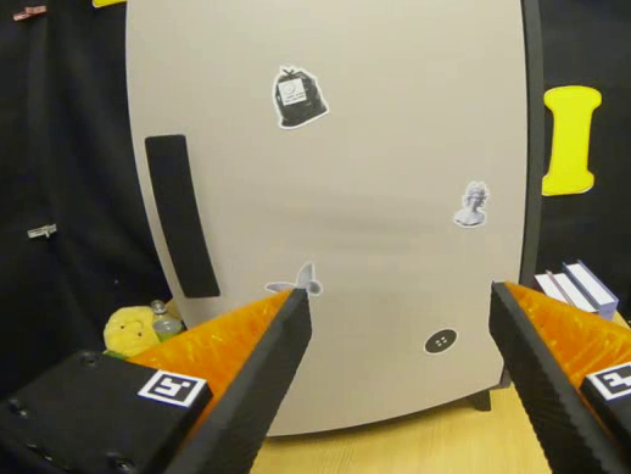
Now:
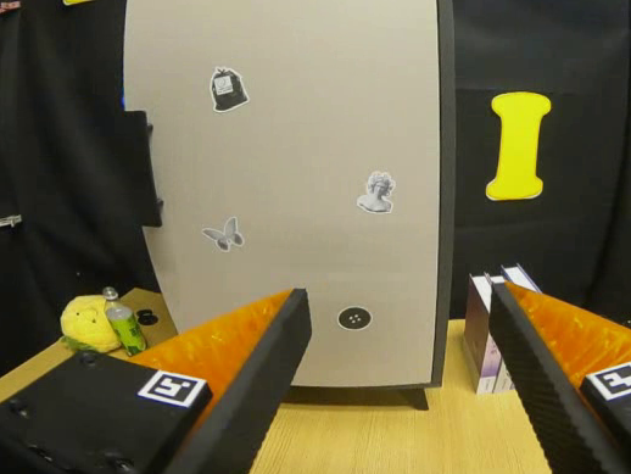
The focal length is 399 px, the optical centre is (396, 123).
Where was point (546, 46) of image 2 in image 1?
[593, 39]
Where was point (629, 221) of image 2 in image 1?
out of view
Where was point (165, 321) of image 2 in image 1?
hidden
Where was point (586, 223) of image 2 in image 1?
out of view
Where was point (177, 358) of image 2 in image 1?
on the gripper
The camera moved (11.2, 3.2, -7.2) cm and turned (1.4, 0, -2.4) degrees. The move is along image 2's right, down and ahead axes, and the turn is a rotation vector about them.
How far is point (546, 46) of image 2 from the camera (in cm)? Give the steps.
Match in image 1: (593, 39)
Lens distortion: too large to triangulate
Estimated depth ≈ 94.5 cm
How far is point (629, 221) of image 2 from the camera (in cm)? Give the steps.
Match in image 1: out of view, so can't triangulate
Estimated depth ≈ 94.1 cm
